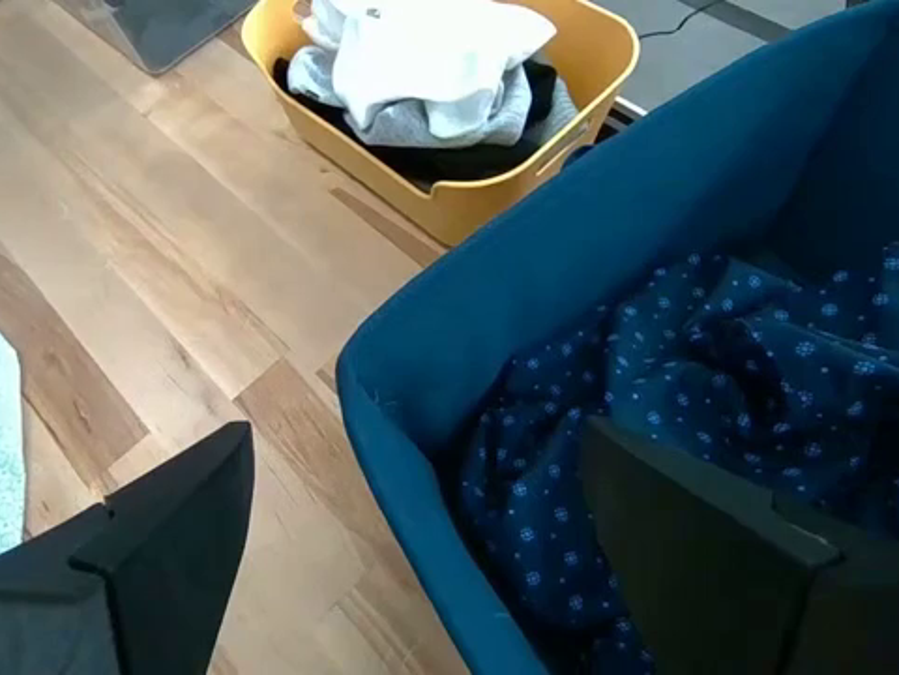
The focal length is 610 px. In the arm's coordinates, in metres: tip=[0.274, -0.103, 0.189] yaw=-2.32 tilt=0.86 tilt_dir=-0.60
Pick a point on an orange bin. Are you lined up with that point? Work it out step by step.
Orange bin: pixel (611, 59)
Where the gripper would land if lowered straight down: (460, 546)
Offset right in the picture ≈ 0.098 m
Offset up in the picture ≈ 0.255 m
Picture right, in the arm's axes = (cos(yaw), sin(yaw)) = (cos(-2.32), sin(-2.32)) = (-0.681, -0.732)
Picture up, in the arm's axes = (-sin(yaw), cos(yaw)) = (0.732, -0.681)
Move = offset right * picture right + offset up * picture up = 0.098 * (-0.681, -0.732) + 0.255 * (0.732, -0.681) = (0.120, -0.245) m
Target = tip + move = (0.274, -0.103) + (0.120, -0.245) = (0.394, -0.348) m
Distance to move = sqrt(0.120^2 + (-0.245)^2) = 0.273 m
Lined up (within 0.02 m)? 0.273 >= 0.02, so no
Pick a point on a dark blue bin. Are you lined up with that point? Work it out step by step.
Dark blue bin: pixel (414, 377)
Where the gripper would land if lowered straight down: (460, 546)
Offset right in the picture ≈ -0.013 m
Offset up in the picture ≈ 0.061 m
Picture right, in the arm's axes = (cos(yaw), sin(yaw)) = (cos(-2.32), sin(-2.32)) = (-0.681, -0.732)
Picture up, in the arm's axes = (-sin(yaw), cos(yaw)) = (0.732, -0.681)
Move = offset right * picture right + offset up * picture up = -0.013 * (-0.681, -0.732) + 0.061 * (0.732, -0.681) = (0.054, -0.032) m
Target = tip + move = (0.274, -0.103) + (0.054, -0.032) = (0.328, -0.135) m
Distance to move = sqrt(0.054^2 + (-0.032)^2) = 0.063 m
Lined up (within 0.02 m)? 0.063 >= 0.02, so no
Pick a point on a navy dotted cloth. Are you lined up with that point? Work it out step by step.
Navy dotted cloth: pixel (733, 396)
Where the gripper would land if lowered straight down: (460, 546)
Offset right in the picture ≈ 0.100 m
Offset up in the picture ≈ 0.048 m
Picture right, in the arm's axes = (cos(yaw), sin(yaw)) = (cos(-2.32), sin(-2.32)) = (-0.681, -0.732)
Picture up, in the arm's axes = (-sin(yaw), cos(yaw)) = (0.732, -0.681)
Move = offset right * picture right + offset up * picture up = 0.100 * (-0.681, -0.732) + 0.048 * (0.732, -0.681) = (-0.033, -0.106) m
Target = tip + move = (0.274, -0.103) + (-0.033, -0.106) = (0.241, -0.209) m
Distance to move = sqrt((-0.033)^2 + (-0.106)^2) = 0.111 m
Lined up (within 0.02 m)? 0.111 >= 0.02, so no
